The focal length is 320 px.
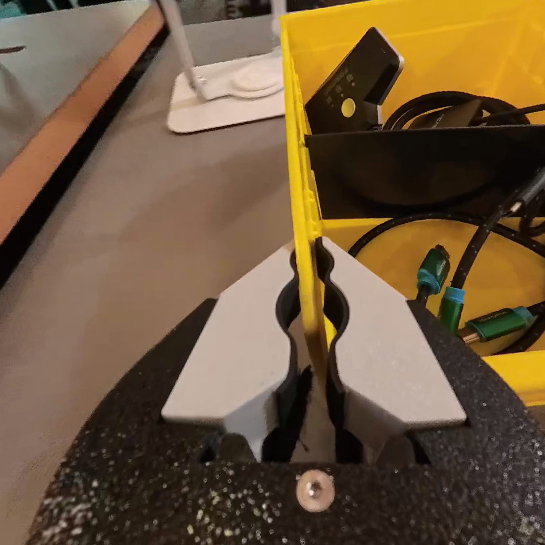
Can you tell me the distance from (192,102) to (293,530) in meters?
0.452

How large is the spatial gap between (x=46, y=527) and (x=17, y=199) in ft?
1.077

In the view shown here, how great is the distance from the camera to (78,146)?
0.405 m

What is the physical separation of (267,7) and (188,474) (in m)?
2.179

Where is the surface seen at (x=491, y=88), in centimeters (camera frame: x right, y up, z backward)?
(20.9, 17.5, -27.5)

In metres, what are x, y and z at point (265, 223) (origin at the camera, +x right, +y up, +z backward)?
(-0.003, 0.041, -0.271)

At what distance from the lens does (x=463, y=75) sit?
0.275 metres

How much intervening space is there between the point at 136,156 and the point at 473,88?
35.3 cm

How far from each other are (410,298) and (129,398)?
0.589 ft

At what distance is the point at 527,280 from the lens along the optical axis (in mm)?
188

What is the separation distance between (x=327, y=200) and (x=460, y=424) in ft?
0.626

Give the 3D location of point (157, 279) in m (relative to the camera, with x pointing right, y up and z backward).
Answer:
(-0.086, -0.006, -0.260)

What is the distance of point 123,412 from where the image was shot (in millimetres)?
69

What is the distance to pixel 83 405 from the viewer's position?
0.705 ft

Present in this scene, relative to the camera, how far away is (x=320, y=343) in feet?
0.365

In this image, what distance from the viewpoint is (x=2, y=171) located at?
0.979 feet

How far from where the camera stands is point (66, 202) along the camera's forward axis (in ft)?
1.126

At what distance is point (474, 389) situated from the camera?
0.064m
